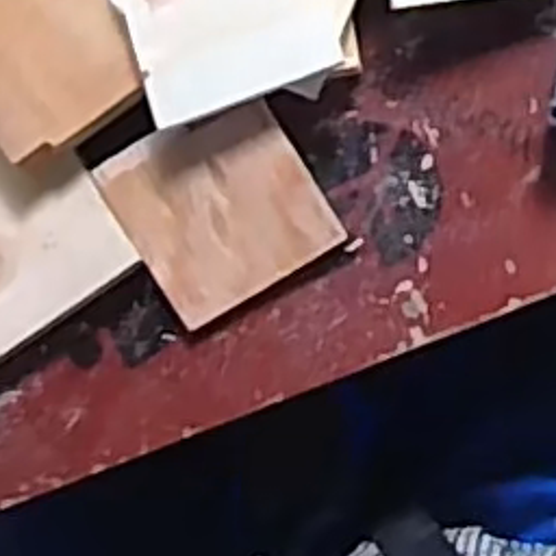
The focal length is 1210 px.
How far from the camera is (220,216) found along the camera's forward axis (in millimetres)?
562

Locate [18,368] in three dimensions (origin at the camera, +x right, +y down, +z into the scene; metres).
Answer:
(-0.124, 0.043, 0.580)

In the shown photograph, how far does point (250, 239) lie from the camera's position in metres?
0.564

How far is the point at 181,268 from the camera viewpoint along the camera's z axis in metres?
0.561

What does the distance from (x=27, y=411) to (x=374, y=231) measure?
18.8 centimetres

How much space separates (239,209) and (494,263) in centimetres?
12.0

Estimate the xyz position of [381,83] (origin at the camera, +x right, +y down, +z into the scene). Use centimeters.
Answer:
(4.9, -9.2, 56.9)

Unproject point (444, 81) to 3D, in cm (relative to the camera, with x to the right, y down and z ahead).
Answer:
(7.8, -9.2, 56.4)

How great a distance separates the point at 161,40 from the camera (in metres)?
0.542

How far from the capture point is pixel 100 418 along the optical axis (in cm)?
57.4

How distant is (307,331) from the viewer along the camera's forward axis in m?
0.566

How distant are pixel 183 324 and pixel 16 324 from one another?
0.080m

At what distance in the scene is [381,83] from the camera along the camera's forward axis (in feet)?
1.868

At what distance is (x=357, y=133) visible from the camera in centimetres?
56.8

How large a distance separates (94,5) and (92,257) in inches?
4.59

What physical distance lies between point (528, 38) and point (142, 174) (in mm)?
191

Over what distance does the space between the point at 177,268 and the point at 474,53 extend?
0.564ft

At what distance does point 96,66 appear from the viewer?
548mm
